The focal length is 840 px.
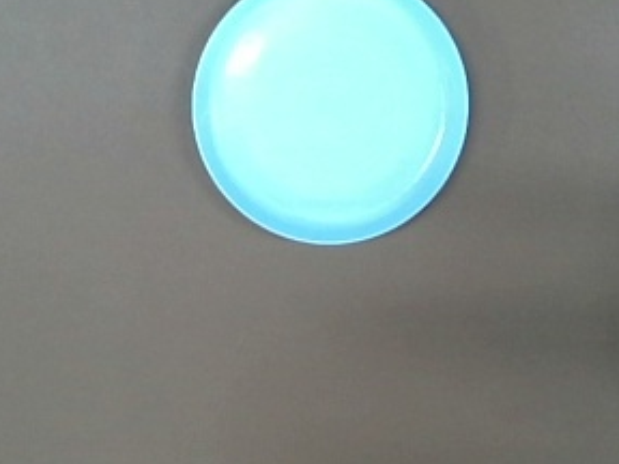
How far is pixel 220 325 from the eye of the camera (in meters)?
0.606

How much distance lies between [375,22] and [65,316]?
305 millimetres

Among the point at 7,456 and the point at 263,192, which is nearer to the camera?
the point at 263,192

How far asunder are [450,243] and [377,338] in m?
0.086

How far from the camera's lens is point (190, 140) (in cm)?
58.5

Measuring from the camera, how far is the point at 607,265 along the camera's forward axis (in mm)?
594

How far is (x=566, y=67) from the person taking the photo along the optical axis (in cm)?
57.3

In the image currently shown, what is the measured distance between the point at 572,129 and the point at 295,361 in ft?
0.841

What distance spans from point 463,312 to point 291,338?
12.5cm

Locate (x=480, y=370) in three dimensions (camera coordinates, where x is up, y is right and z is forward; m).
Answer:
(-0.101, 0.124, 0.608)

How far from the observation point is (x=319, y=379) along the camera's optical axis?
2.003 ft

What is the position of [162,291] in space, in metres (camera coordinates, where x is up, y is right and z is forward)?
(-0.043, -0.107, 0.602)

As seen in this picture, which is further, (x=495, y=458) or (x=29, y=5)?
(x=495, y=458)

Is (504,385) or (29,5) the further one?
(504,385)

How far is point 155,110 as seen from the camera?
58.2 centimetres

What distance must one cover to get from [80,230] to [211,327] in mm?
117

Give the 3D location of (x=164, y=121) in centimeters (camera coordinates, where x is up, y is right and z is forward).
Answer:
(7.8, -10.2, 58.3)

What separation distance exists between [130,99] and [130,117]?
1.2cm

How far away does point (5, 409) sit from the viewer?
61.9 cm

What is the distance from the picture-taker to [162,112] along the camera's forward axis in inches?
22.92

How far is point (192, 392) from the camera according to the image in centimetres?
61.4
